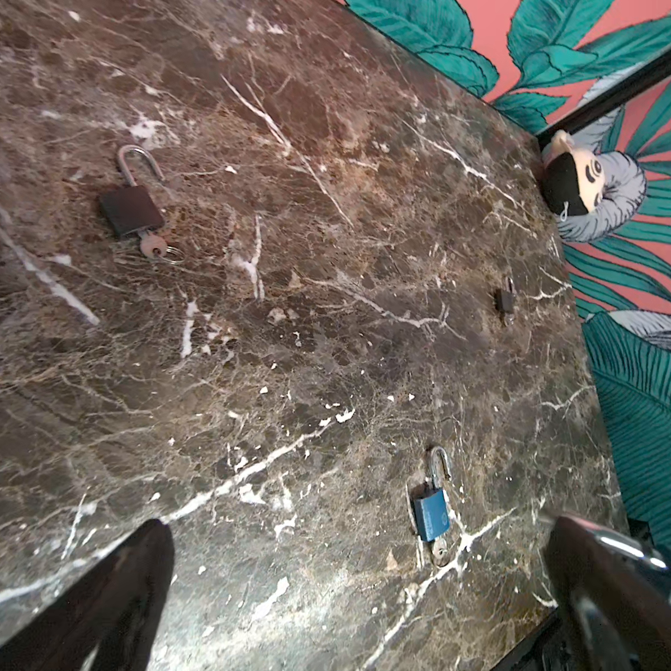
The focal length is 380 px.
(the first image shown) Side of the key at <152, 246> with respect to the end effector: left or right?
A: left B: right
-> A
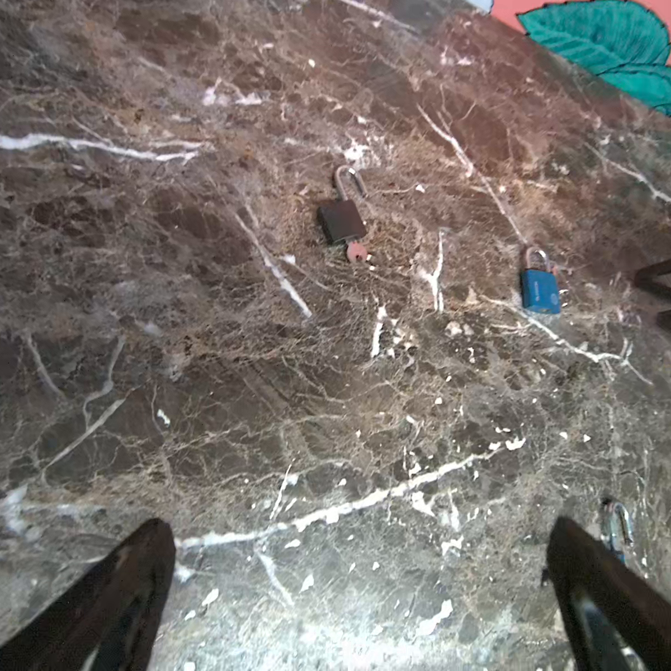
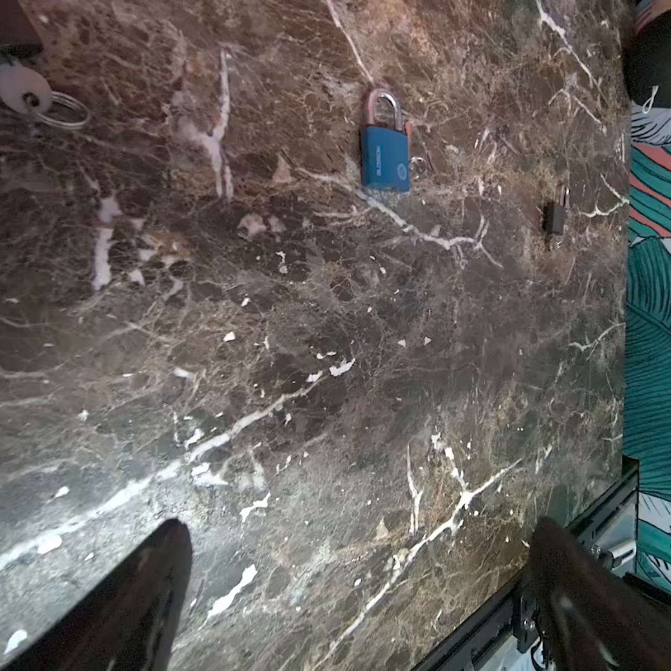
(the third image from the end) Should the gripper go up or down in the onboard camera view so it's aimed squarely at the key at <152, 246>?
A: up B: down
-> A
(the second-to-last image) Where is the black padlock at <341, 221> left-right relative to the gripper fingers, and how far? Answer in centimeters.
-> 1.0cm left.
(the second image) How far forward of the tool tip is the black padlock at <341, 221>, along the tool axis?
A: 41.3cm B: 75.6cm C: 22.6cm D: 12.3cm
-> C
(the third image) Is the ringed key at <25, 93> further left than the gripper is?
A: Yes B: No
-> A
